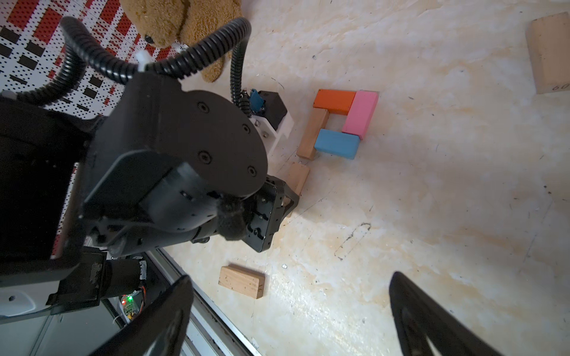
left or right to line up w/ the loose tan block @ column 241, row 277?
left
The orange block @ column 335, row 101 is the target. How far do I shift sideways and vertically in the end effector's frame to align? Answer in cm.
6.9 to the right, 4.7 up
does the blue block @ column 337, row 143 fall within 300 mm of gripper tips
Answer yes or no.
Yes
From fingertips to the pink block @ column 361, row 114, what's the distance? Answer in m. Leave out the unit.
0.240
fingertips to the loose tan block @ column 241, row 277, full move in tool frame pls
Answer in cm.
6.7 to the left, 16.8 down, 13.7 forward
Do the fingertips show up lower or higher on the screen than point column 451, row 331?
Higher
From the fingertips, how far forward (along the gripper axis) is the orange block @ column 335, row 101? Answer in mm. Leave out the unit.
249
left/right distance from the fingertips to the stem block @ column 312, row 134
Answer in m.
0.037 to the right
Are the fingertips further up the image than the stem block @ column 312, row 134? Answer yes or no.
No
